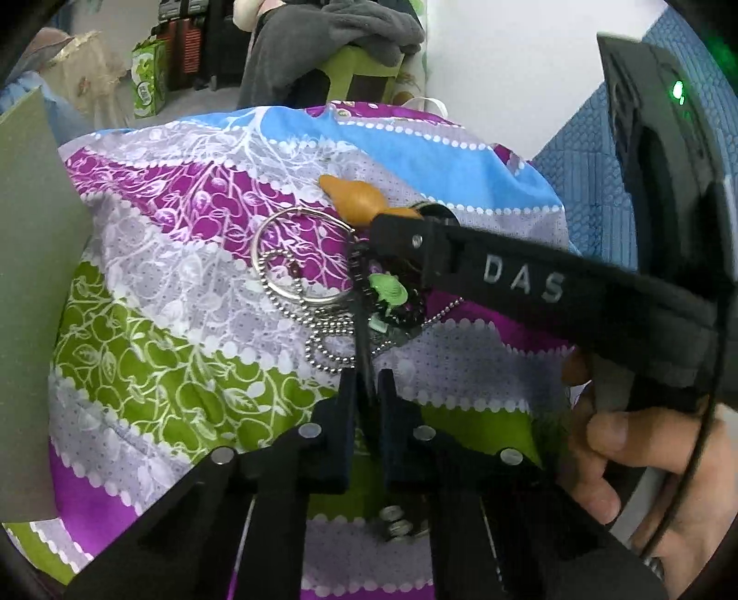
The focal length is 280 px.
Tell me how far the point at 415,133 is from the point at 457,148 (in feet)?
0.133

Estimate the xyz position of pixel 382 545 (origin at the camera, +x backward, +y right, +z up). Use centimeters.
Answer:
(-9.3, 0.8, -10.8)

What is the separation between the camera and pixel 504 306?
2.40 inches

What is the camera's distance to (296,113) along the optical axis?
201 mm

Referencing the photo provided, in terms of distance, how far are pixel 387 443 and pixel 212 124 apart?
9.86 inches

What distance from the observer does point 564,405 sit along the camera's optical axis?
0.439 feet

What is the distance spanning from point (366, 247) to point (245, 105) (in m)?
0.708

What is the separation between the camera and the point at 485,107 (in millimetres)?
427

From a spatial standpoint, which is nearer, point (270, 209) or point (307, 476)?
point (307, 476)

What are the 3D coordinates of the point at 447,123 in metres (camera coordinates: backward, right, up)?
(-0.236, 0.083, 0.183)

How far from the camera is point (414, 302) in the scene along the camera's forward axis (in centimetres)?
15.4

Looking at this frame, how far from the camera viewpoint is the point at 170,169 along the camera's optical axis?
0.482 feet

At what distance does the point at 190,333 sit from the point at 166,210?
8.6 cm

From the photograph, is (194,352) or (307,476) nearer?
(307,476)

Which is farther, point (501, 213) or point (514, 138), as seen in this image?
point (514, 138)

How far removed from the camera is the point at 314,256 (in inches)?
6.07

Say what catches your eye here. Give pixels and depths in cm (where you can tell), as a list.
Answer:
- patterned cloth [194, 259]: 12.4 cm
- silver ring [295, 254]
- silver ball chain [319, 341]
- thin black cord [362, 333]

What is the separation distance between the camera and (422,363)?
14.6 cm
